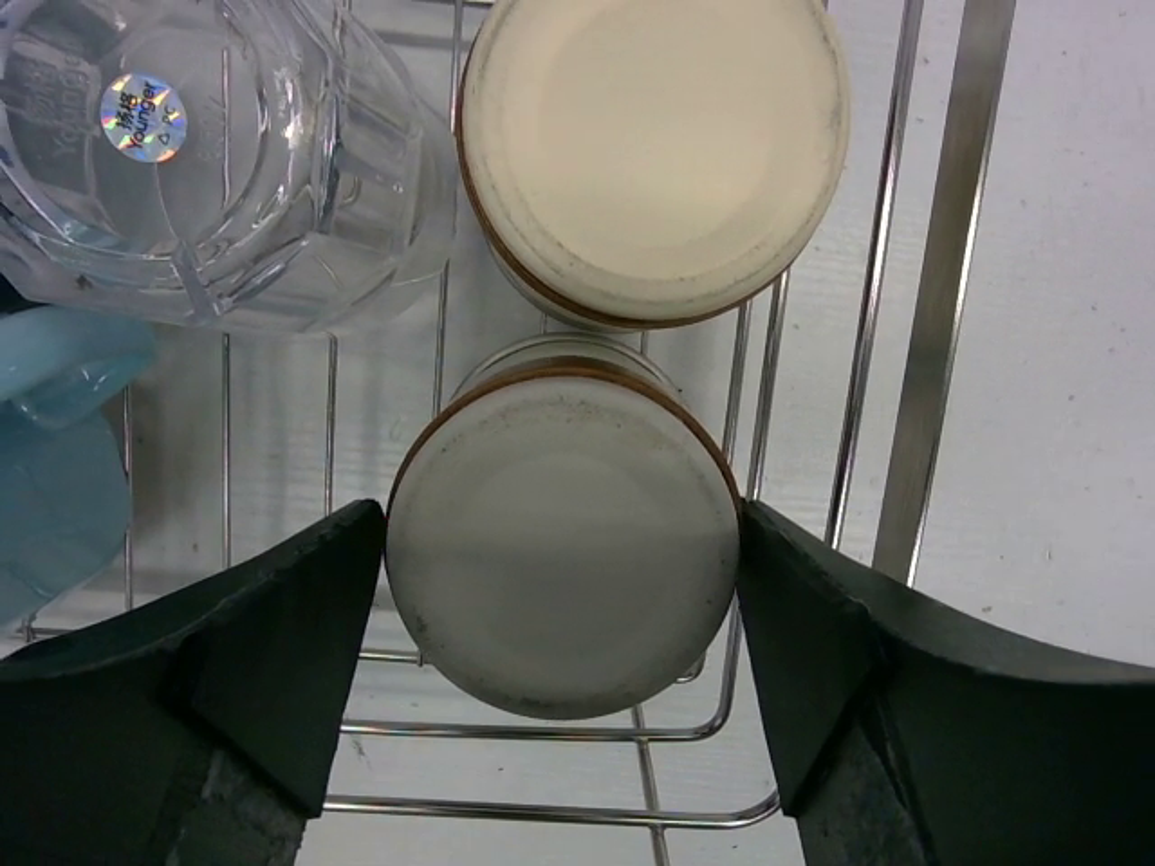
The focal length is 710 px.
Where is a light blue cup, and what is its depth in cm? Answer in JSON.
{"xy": [55, 451], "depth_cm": 18.0}
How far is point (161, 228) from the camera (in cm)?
11.4
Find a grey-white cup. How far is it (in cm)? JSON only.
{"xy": [563, 551], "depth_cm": 12.6}
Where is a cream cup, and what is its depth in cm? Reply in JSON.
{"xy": [654, 154], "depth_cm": 11.8}
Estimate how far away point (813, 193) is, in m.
0.121
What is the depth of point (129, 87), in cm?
10.9
